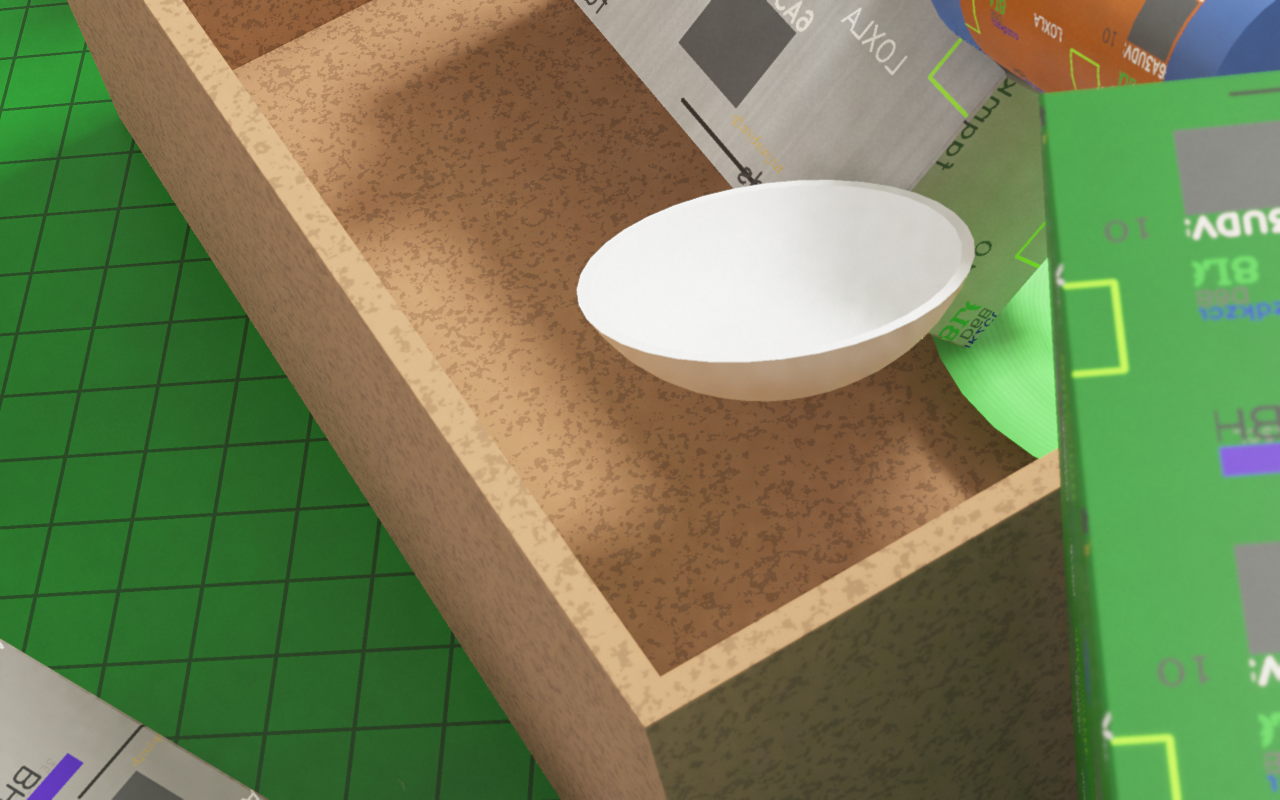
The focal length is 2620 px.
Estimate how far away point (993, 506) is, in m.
0.489
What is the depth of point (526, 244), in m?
0.777
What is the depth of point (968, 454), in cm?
70.4
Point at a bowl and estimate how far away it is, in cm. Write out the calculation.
Position in the image: (778, 286)
Edge pixels: (590, 322), (972, 259)
Apparent span = √((972 - 590)² + (322 - 259)²) = 387 px
True span ≈ 8.9 cm
Depth = focal length × true span / apparent span = 2620 × 8.9 / 387 = 60.3 cm
